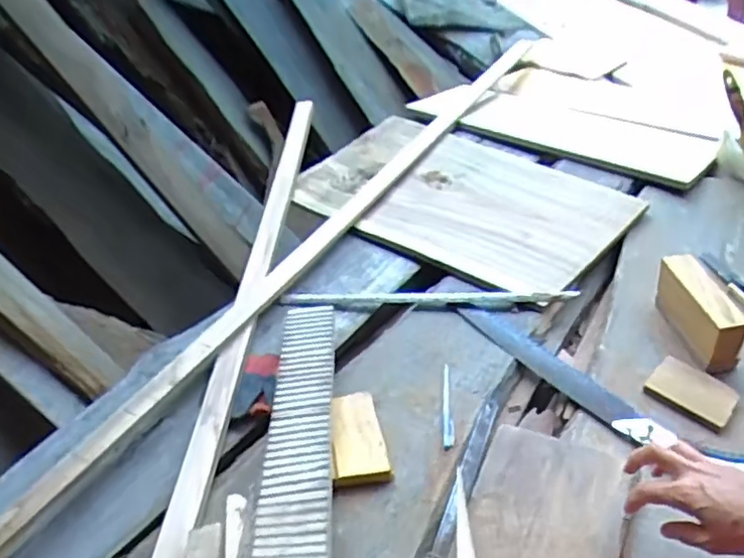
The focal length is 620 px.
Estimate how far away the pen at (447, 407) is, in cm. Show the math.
Edges: (447, 364), (449, 448)
Physical span across the line of sight: about 10.8 cm
Apparent span = sqrt((449 - 447)^2 + (448 - 364)^2) = 84 px
Distance from the camera = focal length * physical span / apparent span = 620 * 10.8 / 84 = 79.7 cm
